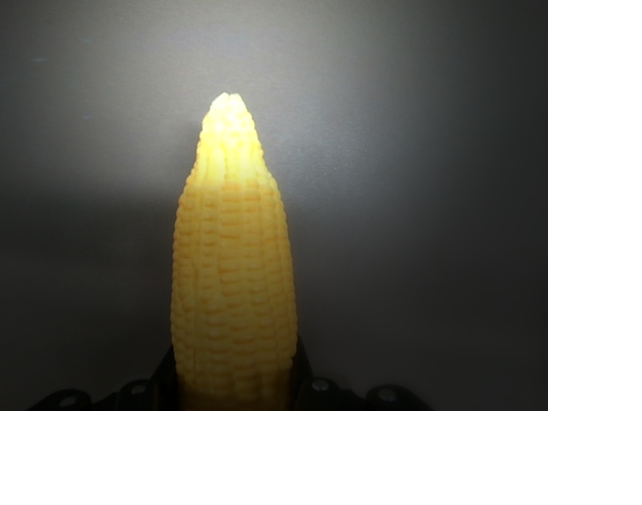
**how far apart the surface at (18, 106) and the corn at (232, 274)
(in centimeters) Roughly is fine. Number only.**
14

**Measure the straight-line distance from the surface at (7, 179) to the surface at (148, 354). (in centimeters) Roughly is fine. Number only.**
11

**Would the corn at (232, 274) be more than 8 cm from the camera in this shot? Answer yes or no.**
Yes.

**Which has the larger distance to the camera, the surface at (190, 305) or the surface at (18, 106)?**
surface at (18, 106)

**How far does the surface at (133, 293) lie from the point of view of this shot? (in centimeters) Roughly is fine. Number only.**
18

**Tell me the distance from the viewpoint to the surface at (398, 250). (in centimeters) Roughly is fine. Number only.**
19

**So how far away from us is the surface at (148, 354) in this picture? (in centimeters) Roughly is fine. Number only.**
18

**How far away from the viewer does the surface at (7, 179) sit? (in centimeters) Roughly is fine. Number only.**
18

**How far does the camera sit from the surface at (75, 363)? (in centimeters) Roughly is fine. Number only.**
18

